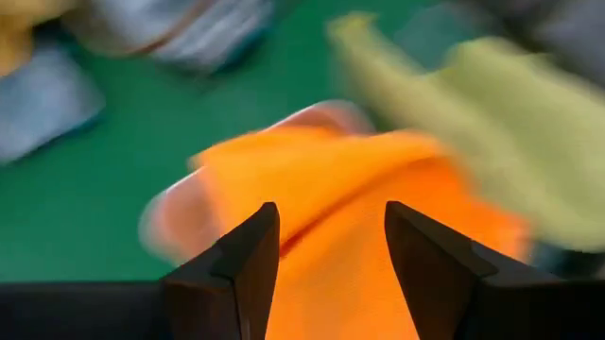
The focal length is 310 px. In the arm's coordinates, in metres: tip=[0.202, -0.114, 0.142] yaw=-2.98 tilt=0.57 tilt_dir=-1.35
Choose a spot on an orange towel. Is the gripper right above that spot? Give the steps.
Orange towel: at (377, 208)
Going straight down, the gripper lands at: (322, 230)
Error right in the picture ~ 0.027 m
Error up in the picture ~ 0.010 m
Picture right, in the arm's axes = (cos(yaw), sin(yaw)) = (cos(-2.98), sin(-2.98)) = (-0.987, -0.161)
Picture up, in the arm's axes = (-sin(yaw), cos(yaw)) = (0.161, -0.987)
Move = error right * picture right + error up * picture up = 0.027 * (-0.987, -0.161) + 0.010 * (0.161, -0.987) = (-0.025, -0.014) m
New position = tip + move = (0.202, -0.114) + (-0.025, -0.014) = (0.177, -0.128) m
Length of the move = sqrt((-0.025)**2 + (-0.014)**2) = 0.029 m
Lined up (within 0.02 m)? 0.029 >= 0.02, so no
